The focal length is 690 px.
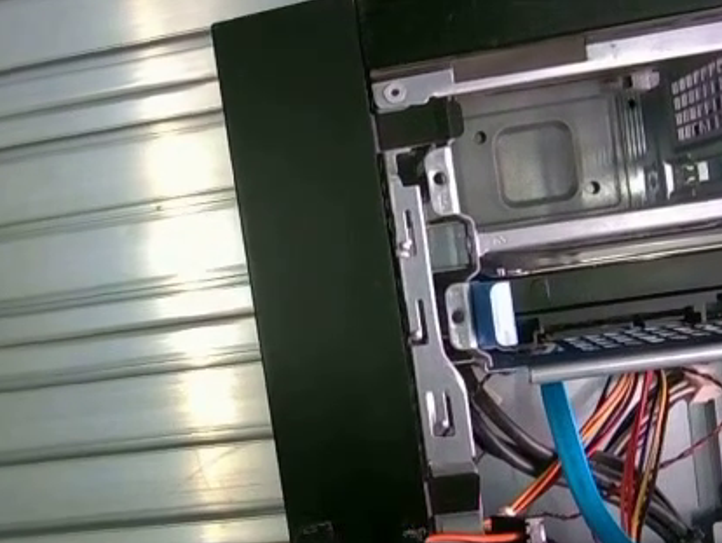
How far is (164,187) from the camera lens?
0.344 metres

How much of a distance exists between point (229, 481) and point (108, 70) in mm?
220

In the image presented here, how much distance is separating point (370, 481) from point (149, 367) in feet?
0.685

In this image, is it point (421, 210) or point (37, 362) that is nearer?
point (421, 210)

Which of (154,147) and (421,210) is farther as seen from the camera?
(154,147)

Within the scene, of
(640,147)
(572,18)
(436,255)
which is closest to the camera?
(572,18)

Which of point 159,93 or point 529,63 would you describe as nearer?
point 529,63

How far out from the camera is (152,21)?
1.116 ft

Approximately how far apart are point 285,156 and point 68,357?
0.778ft

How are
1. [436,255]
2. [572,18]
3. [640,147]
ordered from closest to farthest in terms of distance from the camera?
[572,18] < [436,255] < [640,147]

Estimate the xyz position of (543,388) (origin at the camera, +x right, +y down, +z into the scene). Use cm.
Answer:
(6.0, 3.9, 23.7)

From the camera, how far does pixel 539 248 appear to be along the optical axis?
19.3cm

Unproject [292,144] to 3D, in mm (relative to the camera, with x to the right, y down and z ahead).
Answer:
(-17, -31, 167)

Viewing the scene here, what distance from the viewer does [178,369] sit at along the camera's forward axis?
13.70 inches

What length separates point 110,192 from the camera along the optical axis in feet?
1.130

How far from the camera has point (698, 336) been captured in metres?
0.191

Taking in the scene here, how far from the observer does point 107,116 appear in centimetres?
34.3

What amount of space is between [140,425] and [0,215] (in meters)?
0.133

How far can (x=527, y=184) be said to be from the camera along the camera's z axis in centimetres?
33.7

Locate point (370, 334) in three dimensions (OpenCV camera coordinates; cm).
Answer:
(0.2, 1.5, 17.0)

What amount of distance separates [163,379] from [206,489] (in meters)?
0.062

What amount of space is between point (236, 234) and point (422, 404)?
19.4 cm

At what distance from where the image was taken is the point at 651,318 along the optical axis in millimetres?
188
